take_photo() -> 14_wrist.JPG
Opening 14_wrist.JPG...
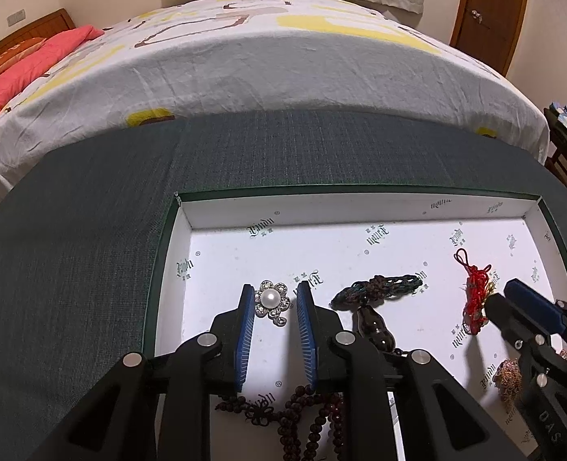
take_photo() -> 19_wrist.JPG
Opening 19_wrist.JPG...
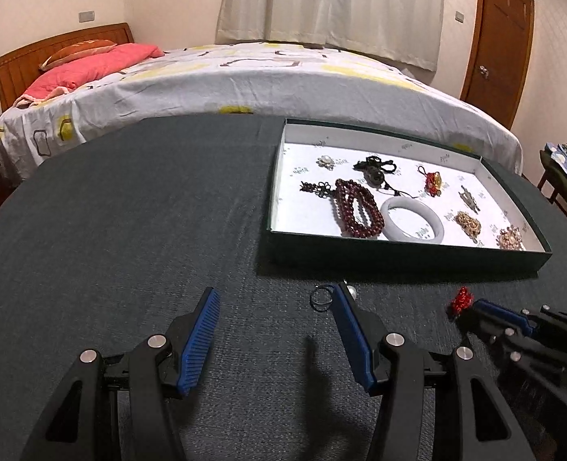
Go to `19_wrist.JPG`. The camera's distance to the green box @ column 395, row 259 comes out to 16.4 cm.
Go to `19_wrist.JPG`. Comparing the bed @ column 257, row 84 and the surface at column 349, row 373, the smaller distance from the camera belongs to the surface at column 349, row 373.
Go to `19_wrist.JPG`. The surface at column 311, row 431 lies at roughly 10.1 cm from the camera.
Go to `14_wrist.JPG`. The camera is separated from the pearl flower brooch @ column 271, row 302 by 13.5 cm.
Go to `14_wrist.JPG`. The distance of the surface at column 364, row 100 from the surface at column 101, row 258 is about 35.0 cm.
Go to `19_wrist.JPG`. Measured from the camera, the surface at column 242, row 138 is 35.8 cm away.
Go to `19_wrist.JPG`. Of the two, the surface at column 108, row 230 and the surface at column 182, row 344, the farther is the surface at column 108, row 230.
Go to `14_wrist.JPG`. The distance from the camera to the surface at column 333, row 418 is 9.5 cm.
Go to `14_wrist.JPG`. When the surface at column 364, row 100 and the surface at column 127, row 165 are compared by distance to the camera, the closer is the surface at column 127, row 165.
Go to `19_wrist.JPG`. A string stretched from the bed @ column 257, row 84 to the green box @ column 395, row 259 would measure 47.5 cm.
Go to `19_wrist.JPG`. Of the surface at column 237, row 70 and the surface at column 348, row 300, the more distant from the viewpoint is the surface at column 237, row 70.
